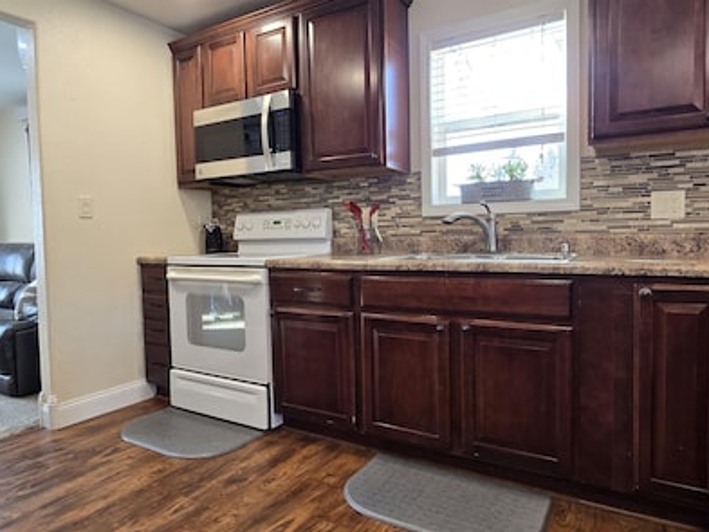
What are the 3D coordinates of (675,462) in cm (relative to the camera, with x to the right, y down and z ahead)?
(101, 62, 160)

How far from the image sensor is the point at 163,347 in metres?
2.91

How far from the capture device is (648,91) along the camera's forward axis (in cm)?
184

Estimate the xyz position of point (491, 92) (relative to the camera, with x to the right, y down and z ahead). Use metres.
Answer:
(0.67, -0.85, 2.49)

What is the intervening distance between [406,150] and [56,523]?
214 cm

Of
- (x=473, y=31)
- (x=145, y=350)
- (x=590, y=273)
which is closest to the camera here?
(x=590, y=273)

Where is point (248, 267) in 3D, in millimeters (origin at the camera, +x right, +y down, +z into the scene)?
(-514, 9, 2435)

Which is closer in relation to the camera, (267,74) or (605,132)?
(605,132)

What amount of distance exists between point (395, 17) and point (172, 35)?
150 cm

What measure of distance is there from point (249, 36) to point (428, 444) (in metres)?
2.27

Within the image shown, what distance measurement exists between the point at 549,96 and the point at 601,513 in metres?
1.73

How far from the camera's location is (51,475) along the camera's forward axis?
6.71 ft

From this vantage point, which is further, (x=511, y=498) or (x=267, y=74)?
(x=267, y=74)

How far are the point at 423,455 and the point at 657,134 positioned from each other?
154 cm

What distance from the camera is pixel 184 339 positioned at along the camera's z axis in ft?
9.03

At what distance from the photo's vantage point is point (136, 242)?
2958mm

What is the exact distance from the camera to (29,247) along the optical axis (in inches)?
170

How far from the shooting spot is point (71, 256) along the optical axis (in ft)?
8.56

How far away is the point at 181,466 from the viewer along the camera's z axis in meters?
2.10

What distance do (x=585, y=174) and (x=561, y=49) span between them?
574 mm

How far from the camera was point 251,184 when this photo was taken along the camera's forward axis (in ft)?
10.6

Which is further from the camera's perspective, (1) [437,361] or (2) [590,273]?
(1) [437,361]

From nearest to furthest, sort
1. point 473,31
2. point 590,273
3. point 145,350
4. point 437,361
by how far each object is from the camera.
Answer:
point 590,273
point 437,361
point 473,31
point 145,350
